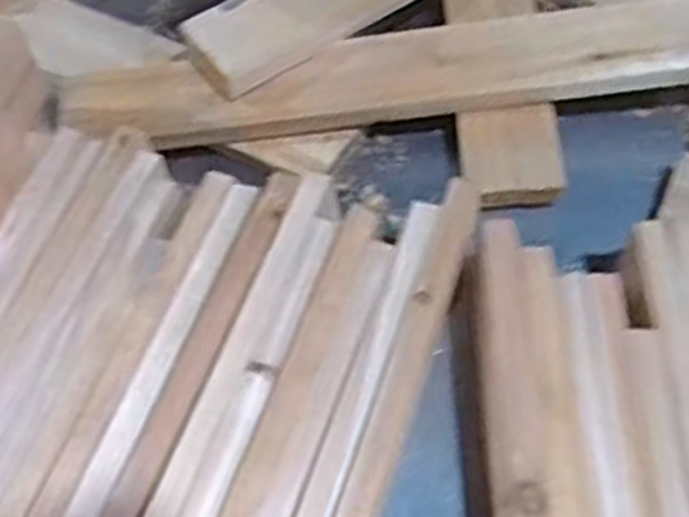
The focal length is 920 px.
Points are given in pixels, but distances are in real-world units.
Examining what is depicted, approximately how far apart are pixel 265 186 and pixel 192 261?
71 mm

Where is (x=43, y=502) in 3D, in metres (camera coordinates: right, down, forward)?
(-0.166, 0.135, 0.507)

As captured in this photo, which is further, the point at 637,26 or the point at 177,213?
the point at 637,26

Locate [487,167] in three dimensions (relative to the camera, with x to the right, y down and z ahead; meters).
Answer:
(0.101, -0.064, 0.649)

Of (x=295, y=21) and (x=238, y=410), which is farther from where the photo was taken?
(x=295, y=21)

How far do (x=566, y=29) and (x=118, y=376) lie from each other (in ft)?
1.341

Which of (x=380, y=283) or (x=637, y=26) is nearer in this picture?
(x=380, y=283)

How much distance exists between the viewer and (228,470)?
0.505 metres

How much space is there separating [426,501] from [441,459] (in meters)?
0.028

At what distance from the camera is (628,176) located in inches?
26.73

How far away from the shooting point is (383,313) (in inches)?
21.61

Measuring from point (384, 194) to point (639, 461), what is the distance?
11.07 inches

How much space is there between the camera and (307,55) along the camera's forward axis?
2.235ft

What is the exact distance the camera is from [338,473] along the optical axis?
0.493 meters

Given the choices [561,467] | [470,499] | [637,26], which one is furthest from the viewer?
[637,26]

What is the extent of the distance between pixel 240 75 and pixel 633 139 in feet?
0.982

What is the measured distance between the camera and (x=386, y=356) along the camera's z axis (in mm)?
534

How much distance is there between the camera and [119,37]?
781 mm

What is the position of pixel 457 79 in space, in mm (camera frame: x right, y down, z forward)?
(83, -131, 675)

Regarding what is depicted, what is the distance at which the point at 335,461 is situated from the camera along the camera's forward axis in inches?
19.60

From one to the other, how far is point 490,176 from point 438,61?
0.325 ft

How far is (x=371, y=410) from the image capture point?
516 millimetres

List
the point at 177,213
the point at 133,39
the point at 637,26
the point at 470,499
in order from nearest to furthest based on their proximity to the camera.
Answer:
the point at 470,499 < the point at 177,213 < the point at 637,26 < the point at 133,39
